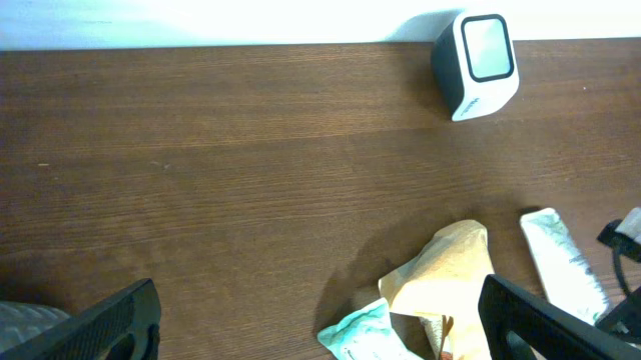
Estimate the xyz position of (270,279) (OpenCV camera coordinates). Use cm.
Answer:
(-5.6, 11.0, 36.1)

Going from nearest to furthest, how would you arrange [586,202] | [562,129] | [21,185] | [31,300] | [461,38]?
[31,300]
[21,185]
[461,38]
[586,202]
[562,129]

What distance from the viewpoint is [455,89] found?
0.437 metres

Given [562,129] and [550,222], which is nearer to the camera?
[550,222]

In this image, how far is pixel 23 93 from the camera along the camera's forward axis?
378mm

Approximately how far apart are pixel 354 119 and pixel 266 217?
17.7cm

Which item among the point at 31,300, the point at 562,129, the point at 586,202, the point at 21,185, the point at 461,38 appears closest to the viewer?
the point at 31,300

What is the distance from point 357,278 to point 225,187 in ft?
0.614

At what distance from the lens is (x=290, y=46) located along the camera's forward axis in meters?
0.463

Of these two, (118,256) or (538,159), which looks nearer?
(118,256)

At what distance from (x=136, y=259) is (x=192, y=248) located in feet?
0.188

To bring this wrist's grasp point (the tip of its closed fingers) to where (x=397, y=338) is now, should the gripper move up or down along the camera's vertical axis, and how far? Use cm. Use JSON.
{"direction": "down", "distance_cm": 12.4}

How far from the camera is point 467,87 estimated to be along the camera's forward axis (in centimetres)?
41.5

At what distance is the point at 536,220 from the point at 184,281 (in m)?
0.443

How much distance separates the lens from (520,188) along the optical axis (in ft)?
1.497

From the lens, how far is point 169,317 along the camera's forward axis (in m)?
0.332

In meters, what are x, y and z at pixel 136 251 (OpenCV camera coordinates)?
(-0.198, 0.076, 0.346)

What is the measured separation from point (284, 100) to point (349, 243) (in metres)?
0.205

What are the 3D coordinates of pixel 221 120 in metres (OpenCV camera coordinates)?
(-0.126, -0.076, 0.410)

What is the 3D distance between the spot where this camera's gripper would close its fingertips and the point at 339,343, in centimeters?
26.7

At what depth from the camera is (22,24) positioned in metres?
0.369

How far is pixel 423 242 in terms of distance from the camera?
1.332 ft

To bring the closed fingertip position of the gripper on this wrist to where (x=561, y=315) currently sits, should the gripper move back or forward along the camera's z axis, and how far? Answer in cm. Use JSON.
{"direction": "back", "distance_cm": 2.4}

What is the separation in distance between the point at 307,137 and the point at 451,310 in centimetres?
25.9

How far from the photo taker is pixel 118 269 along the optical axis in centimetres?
33.8

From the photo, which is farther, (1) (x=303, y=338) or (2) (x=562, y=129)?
(2) (x=562, y=129)

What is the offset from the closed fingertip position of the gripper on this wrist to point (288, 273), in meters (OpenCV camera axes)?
(-0.036, 0.071, 0.271)
